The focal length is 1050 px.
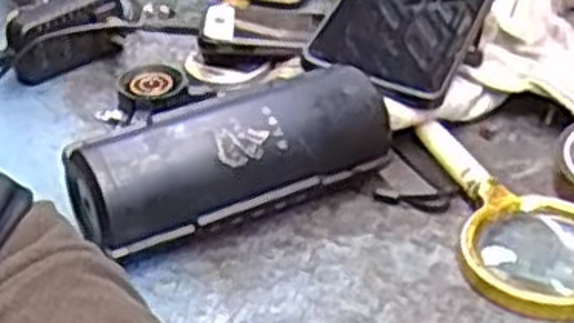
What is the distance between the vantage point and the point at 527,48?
1.902 feet

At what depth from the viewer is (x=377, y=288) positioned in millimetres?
465

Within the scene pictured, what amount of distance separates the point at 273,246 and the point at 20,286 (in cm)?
18.5

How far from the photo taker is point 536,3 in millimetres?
602

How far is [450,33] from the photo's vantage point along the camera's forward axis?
58.45 inches

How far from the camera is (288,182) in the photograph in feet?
1.59

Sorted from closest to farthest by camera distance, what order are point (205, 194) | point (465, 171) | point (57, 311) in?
point (57, 311) → point (205, 194) → point (465, 171)

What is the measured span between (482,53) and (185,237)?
21.7 cm

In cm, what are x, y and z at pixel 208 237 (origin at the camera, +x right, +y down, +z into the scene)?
(-3.6, 3.5, 48.5)

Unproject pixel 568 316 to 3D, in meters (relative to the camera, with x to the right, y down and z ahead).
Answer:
(0.116, 0.063, 0.447)

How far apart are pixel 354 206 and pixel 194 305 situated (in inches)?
3.95

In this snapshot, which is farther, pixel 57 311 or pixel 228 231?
pixel 228 231

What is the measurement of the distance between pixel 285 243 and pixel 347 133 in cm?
6.0

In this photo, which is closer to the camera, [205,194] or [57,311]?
[57,311]

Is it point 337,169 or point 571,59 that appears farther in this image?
point 571,59

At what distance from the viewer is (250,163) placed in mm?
477

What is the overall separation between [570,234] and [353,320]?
0.358ft

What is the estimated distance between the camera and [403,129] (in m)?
0.56

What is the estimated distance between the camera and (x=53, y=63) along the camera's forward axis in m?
0.62

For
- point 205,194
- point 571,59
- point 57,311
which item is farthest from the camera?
point 571,59

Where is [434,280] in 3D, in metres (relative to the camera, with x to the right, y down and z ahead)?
(0.064, 0.052, 0.469)

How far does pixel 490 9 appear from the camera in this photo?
606mm
